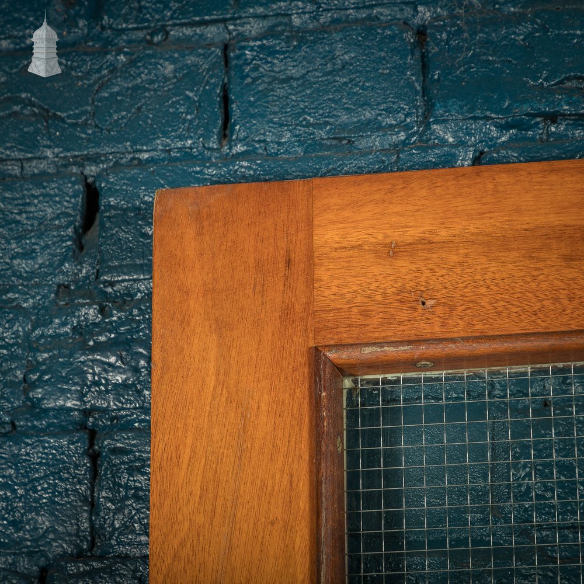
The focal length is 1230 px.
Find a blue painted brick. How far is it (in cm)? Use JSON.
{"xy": [326, 91], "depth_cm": 70.9}
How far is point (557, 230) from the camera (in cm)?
58.6
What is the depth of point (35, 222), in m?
0.72
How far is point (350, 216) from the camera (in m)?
0.60
